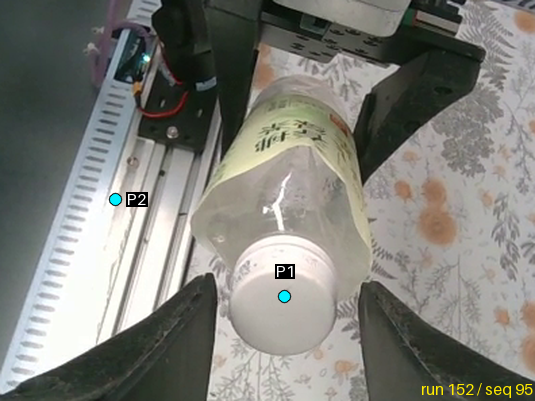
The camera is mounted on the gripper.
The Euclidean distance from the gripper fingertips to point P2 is 16.3 inches.
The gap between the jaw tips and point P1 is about 0.4 inches.
